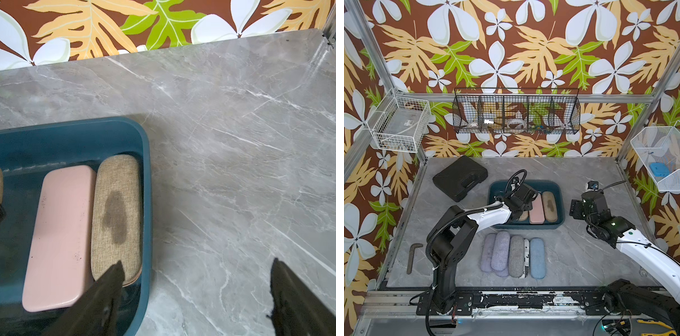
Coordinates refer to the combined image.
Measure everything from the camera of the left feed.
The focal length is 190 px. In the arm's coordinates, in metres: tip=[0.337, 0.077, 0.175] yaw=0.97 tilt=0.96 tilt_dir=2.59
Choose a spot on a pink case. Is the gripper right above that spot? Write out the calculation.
Pink case: at (61, 232)
Going straight down, the gripper lands at: (201, 276)
Gap right in the image ≈ -0.175 m
Gap up in the image ≈ 0.043 m
Image right, in the arm's axes = (cos(yaw), sin(yaw)) = (cos(0.97), sin(0.97)) = (0.565, 0.825)
Image up, in the arm's axes = (-sin(yaw), cos(yaw)) = (-0.825, 0.565)
Move = gap right · image right + gap up · image up = -0.175 · (0.565, 0.825) + 0.043 · (-0.825, 0.565) = (-0.134, -0.120) m
Goal = tip + move = (0.337, 0.077) + (-0.134, -0.120) = (0.203, -0.043) m
Distance to move = √((-0.134)² + (-0.120)²) = 0.180 m
Lined up (within 0.02 m)? 0.180 ≥ 0.02, so no
